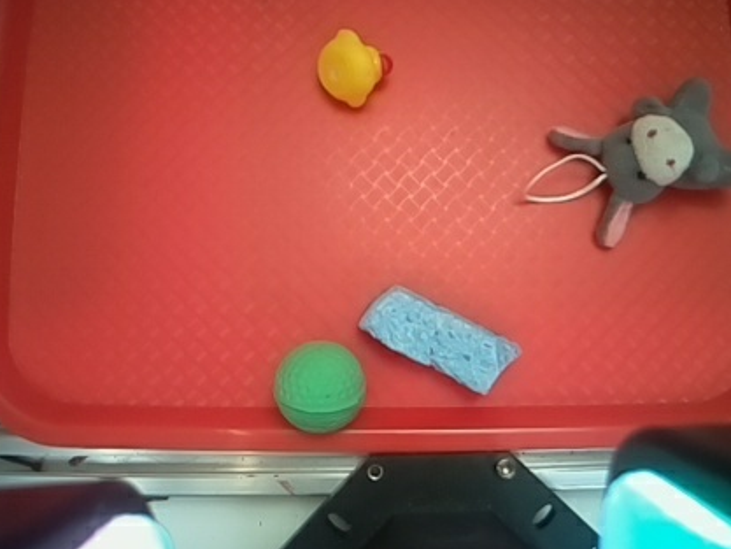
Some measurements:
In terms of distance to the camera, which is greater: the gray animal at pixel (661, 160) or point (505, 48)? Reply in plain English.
As for the gray animal at pixel (661, 160) and point (505, 48), the farther away is point (505, 48).
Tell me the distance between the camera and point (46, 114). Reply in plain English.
From the lens, point (46, 114) is about 11.9 in away.
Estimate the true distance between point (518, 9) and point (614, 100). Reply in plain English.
The distance of point (518, 9) from point (614, 100) is about 2.8 in.
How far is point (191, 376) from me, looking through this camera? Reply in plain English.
The camera's distance to point (191, 376) comes out to 11.3 in.
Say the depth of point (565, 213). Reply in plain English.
From the viewpoint of this photo, point (565, 213) is 11.4 in away.
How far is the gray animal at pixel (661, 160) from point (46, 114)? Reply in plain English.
The 3D distance between the gray animal at pixel (661, 160) and point (46, 114) comes to 12.1 in.
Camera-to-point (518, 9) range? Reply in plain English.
Looking through the camera, point (518, 9) is about 11.8 in away.
